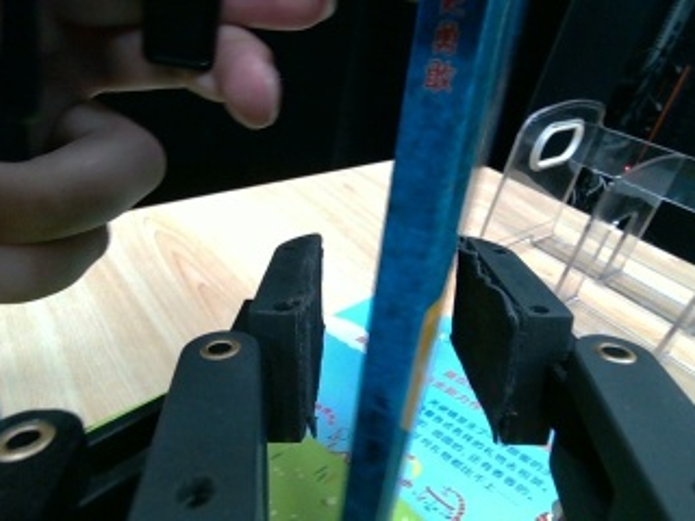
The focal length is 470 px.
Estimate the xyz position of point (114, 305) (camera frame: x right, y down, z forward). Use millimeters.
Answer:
(-165, 32, 335)

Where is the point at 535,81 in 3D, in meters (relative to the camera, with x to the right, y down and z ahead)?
(0.533, -0.508, 1.326)

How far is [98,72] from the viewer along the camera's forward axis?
0.461 feet

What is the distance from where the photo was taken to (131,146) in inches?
4.89

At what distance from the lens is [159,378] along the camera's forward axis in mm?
285

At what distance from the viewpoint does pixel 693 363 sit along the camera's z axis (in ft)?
1.19

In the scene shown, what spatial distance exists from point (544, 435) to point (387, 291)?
0.118ft

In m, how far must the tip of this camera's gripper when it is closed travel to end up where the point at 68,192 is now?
0.08

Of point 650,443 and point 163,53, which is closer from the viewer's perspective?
point 650,443

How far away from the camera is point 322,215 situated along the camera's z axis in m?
0.48

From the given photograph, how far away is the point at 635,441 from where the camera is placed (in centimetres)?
5.3

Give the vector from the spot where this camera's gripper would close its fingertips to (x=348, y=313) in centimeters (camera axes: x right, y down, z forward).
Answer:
(-0.9, 3.2, 23.2)

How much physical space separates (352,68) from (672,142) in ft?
4.11

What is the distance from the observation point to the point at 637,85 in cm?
174.7

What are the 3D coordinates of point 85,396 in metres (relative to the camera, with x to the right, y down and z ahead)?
(-0.149, 0.077, 0.268)

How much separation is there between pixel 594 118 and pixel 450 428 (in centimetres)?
34.0

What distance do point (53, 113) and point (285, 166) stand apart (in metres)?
1.34

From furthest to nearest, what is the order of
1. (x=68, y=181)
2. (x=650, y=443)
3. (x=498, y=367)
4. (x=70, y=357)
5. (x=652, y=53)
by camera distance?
(x=652, y=53)
(x=70, y=357)
(x=68, y=181)
(x=498, y=367)
(x=650, y=443)

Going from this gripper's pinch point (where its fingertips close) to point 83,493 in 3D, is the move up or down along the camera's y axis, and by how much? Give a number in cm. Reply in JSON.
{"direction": "down", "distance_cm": 2.2}

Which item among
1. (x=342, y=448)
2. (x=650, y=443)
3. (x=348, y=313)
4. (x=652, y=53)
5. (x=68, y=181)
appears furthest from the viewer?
(x=652, y=53)

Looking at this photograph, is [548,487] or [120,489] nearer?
[120,489]

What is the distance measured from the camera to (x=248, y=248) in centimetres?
41.6

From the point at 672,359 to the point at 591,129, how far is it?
0.703 ft

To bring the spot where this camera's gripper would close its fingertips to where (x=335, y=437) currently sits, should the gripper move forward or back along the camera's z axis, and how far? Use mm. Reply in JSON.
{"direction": "forward", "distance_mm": 138}

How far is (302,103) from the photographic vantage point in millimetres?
1374

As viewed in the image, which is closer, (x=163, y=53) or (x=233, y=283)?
(x=163, y=53)
